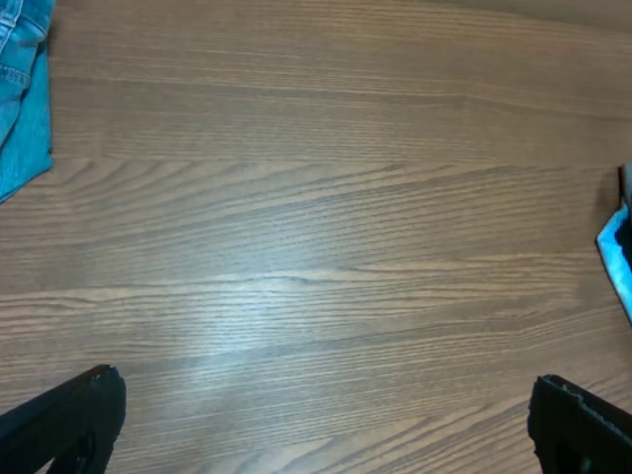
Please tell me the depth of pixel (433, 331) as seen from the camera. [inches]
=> 18.4 inches
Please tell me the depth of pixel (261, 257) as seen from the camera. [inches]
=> 17.1 inches
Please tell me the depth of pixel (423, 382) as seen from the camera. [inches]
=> 17.6 inches
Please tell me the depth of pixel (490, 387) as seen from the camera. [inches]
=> 18.5 inches
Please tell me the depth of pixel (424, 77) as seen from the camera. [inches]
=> 22.0 inches
